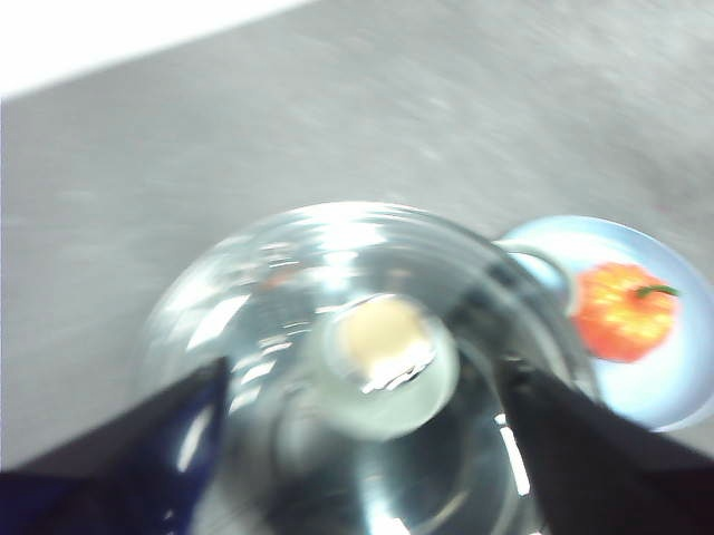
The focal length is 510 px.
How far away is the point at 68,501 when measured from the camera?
0.070 metres

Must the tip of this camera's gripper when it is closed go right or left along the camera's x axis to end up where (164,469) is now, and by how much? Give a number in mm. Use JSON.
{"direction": "left", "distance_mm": 37}

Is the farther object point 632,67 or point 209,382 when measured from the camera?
point 632,67

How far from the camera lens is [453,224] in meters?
0.324

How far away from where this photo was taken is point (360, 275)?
0.326 m

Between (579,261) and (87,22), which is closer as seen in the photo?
(579,261)

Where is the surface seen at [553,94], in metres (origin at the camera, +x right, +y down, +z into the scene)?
(0.228, -0.211, 0.617)

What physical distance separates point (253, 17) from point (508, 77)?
0.350m

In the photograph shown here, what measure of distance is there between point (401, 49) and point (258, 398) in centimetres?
51.3

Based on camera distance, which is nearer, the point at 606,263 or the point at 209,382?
the point at 209,382

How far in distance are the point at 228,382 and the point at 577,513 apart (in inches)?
3.32

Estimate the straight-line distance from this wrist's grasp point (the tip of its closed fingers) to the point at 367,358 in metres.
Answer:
0.080

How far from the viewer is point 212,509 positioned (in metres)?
0.289

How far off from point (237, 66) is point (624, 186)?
0.474 meters

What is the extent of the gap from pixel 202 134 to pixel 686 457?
57.1 centimetres

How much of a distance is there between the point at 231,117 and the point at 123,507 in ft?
1.825

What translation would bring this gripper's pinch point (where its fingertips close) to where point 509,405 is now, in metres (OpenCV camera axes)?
(0.035, 0.006, -0.010)

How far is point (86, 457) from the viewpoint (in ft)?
0.267

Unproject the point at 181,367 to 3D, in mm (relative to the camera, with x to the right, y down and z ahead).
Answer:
(-102, 55, 282)

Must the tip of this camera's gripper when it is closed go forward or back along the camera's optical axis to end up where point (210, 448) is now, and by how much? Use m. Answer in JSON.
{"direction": "back", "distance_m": 0.018}

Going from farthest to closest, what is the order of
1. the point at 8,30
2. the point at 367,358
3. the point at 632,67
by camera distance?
the point at 632,67 > the point at 8,30 > the point at 367,358

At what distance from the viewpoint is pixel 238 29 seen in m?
0.677

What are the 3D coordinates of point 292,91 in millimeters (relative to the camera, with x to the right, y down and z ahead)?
(-87, -212, 610)

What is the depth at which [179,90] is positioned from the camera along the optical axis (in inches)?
23.96

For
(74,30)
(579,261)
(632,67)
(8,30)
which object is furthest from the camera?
(632,67)

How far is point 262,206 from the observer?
51.3 cm

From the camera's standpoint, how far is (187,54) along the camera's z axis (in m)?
0.646
